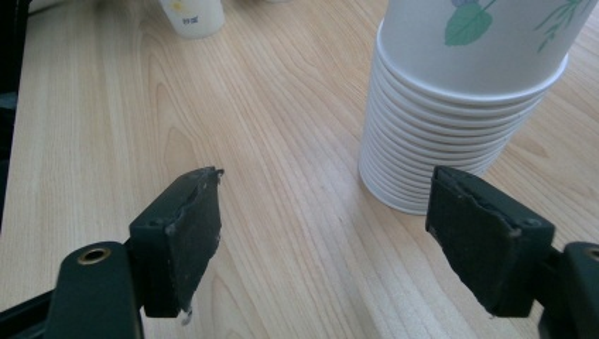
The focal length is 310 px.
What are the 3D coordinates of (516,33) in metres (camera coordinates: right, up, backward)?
(0.064, 0.040, -0.089)

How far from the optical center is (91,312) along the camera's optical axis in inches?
2.00

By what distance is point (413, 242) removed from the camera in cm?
17.7

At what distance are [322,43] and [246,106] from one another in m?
0.10

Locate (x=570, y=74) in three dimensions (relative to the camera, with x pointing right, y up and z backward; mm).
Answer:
(212, 74, -239)

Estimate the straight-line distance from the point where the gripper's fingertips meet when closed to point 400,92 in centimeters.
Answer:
5.0

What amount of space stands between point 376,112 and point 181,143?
0.15m

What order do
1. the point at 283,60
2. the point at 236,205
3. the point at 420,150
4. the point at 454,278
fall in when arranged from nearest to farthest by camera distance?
the point at 420,150
the point at 454,278
the point at 236,205
the point at 283,60

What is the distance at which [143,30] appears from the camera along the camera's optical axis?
327 mm

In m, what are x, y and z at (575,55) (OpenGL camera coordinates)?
(0.226, 0.093, -0.250)

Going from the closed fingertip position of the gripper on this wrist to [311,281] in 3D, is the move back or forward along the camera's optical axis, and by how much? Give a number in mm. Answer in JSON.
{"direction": "forward", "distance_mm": 58}

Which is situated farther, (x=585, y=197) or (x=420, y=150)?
(x=585, y=197)

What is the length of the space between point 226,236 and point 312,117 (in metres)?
0.11

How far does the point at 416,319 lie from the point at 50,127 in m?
0.31

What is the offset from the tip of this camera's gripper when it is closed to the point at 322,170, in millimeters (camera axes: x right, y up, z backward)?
(7, 6, -97)

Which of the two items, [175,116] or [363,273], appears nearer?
[363,273]

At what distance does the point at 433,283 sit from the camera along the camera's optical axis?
16.4 cm

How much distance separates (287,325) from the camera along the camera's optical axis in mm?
159

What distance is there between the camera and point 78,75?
292mm

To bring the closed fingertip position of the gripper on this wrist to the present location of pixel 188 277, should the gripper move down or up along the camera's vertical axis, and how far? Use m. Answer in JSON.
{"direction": "down", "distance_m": 0.020}

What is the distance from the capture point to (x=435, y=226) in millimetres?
94

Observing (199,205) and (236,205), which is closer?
(199,205)

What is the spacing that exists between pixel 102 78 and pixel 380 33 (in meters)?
0.27

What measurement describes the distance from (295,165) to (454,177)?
0.13m

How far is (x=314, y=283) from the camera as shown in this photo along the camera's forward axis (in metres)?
0.17

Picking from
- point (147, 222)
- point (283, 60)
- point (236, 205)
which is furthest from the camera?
point (283, 60)

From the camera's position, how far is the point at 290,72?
268 mm
